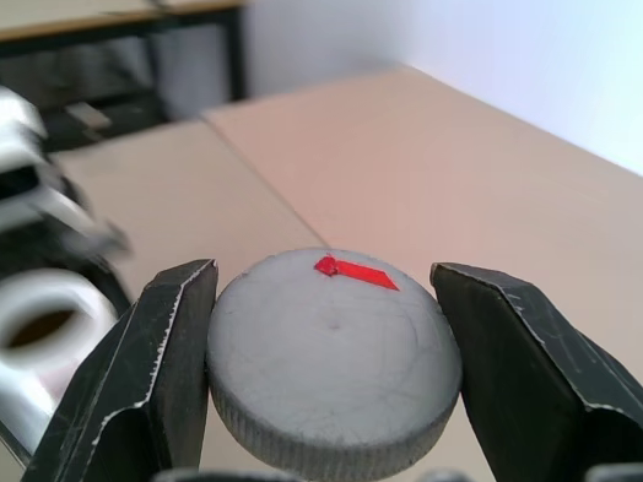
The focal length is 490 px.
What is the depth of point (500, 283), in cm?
7.7
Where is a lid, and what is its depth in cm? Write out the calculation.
Pixel: (331, 359)
Edge pixels: (207, 366), (460, 366)
Size in the image = 460 − 207 = 253 px
Real size ≈ 4.3 cm
Distance = focal length × real size / size in the image = 490 × 4.3 / 253 = 8.3 cm
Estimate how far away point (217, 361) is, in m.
0.082
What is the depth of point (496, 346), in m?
0.073
